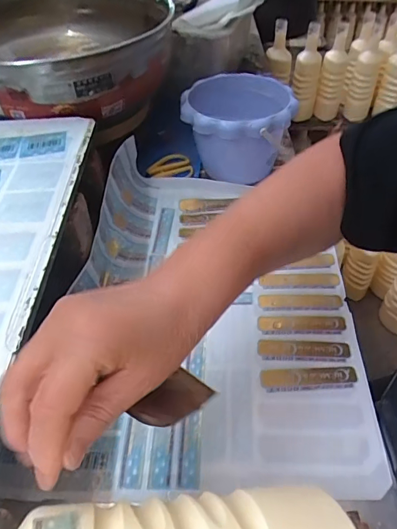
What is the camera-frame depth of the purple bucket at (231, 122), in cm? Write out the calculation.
Edges: (180, 111), (297, 111)
Real size across the view ≈ 15.9 cm
Size in the image = 297 - 180 = 117 px
Focal length ≈ 420 px
Depth = focal length × real size / size in the image = 420 × 15.9 / 117 = 57.1 cm
